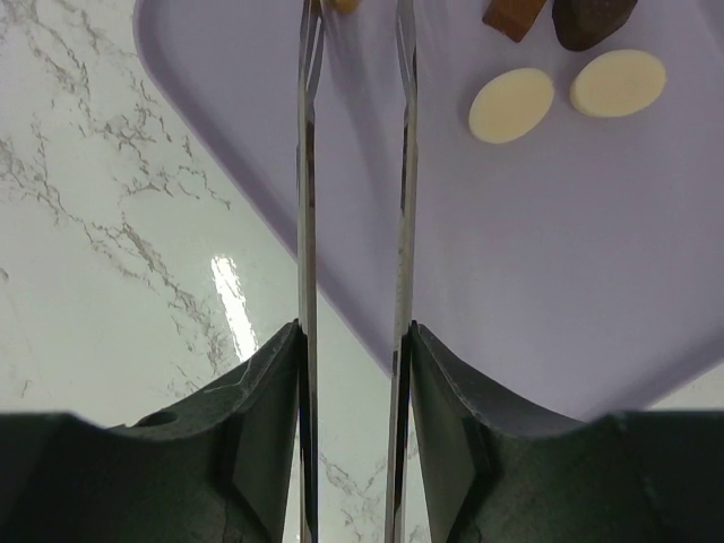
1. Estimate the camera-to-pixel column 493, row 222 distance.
21.8 cm
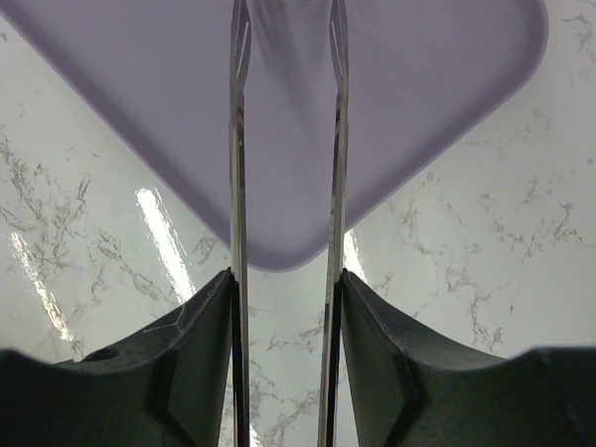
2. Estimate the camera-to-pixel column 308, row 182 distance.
23.7 cm
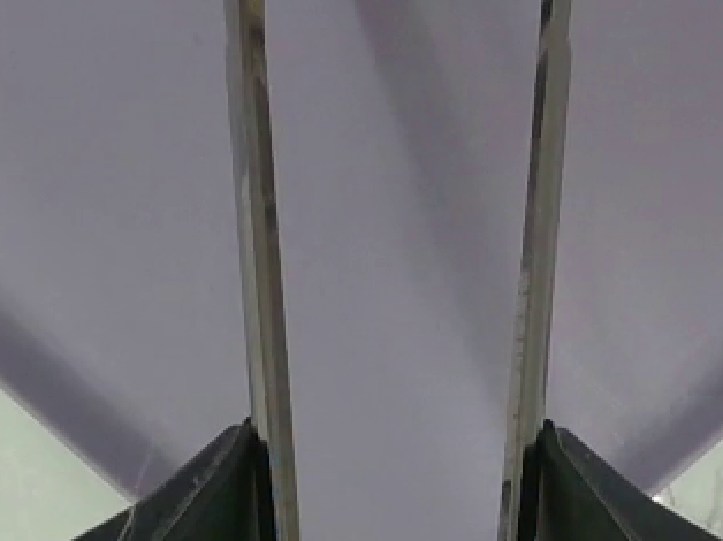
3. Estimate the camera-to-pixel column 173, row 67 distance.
20.9 cm
